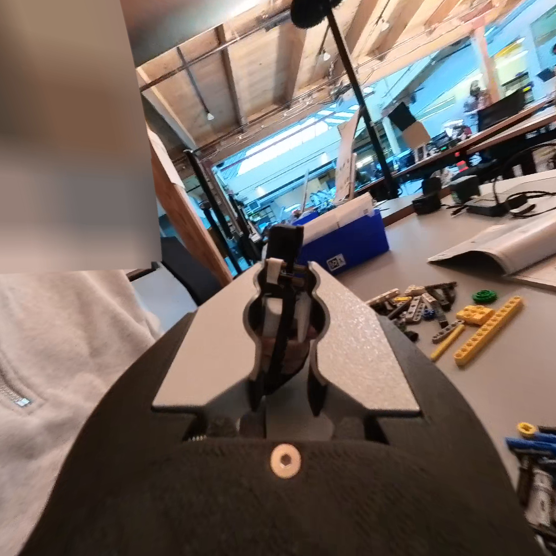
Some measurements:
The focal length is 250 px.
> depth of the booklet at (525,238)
0.29 m
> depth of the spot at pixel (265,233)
3.60 m
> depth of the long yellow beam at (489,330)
0.22 m
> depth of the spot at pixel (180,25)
1.97 m
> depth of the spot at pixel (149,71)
3.53 m
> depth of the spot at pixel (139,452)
0.05 m
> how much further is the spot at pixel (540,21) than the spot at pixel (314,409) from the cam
4.72 m
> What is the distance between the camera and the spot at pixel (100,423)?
0.06 m
